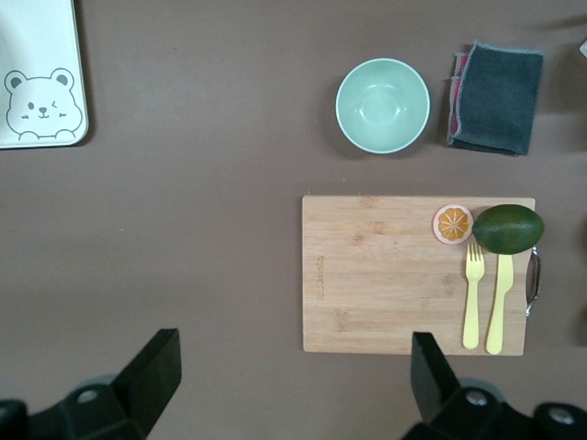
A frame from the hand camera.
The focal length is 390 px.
Turn this picture through a half turn: is the cutting board located at [382, 281] then on the left or right of it?
Options: left | right
left
To turn away from the green bowl located at [382, 97], should the wrist camera pan right or left?
Options: left | right
left
